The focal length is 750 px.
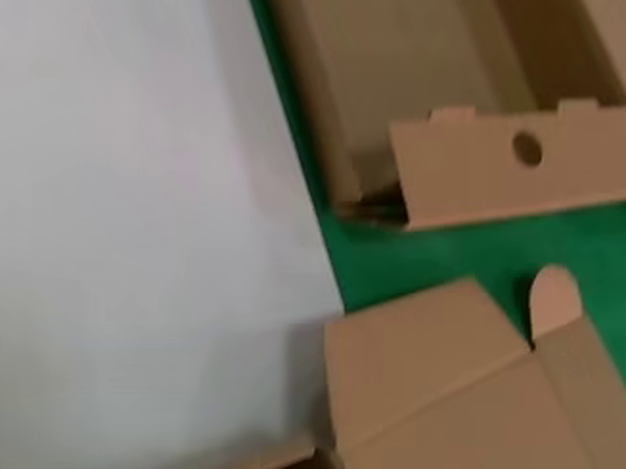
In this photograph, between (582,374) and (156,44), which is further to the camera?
(582,374)

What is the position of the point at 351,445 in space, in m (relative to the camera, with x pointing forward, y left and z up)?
(0.303, -0.014, -0.081)

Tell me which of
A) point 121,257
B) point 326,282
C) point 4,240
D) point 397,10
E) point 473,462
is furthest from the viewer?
point 397,10

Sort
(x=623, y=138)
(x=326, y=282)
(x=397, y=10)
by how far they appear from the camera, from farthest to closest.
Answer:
1. (x=397, y=10)
2. (x=623, y=138)
3. (x=326, y=282)

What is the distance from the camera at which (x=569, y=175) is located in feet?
1.342

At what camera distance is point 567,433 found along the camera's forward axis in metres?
0.419

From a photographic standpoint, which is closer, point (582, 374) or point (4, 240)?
point (4, 240)

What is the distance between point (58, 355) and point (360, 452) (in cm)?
12.8

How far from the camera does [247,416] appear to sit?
336 mm

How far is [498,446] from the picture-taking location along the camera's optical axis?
37.1cm

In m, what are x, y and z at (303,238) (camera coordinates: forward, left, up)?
(0.379, 0.006, -0.002)

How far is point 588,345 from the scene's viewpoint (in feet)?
1.475

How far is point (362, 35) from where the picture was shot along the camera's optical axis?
1.469 feet

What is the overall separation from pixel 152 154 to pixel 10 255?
8.4 centimetres

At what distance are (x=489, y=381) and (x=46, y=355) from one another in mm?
213

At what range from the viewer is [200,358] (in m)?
0.333

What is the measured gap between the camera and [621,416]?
44.2 cm

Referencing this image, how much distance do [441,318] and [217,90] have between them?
15.9 cm

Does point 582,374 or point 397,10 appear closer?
point 582,374

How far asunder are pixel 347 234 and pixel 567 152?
0.123m

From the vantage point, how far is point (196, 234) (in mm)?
351

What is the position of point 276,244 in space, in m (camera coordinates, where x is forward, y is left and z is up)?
(0.371, 0.019, -0.004)

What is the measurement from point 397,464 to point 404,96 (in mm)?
219
